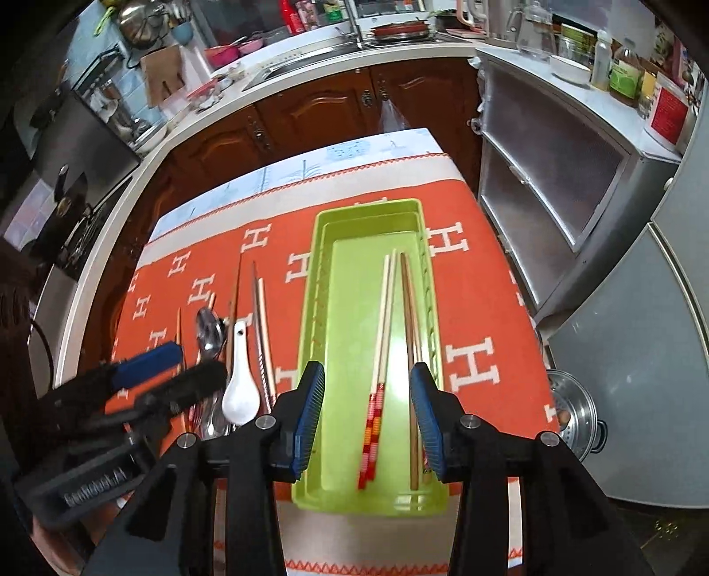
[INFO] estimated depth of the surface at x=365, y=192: 37.4 cm
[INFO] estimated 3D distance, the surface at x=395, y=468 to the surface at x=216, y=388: 16.6 cm
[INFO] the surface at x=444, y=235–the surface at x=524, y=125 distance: 58.4 cm
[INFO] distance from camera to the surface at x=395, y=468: 20.8 cm
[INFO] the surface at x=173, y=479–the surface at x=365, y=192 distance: 39.2 cm
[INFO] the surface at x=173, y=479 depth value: 4.8 cm
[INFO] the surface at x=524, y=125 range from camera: 53.6 cm
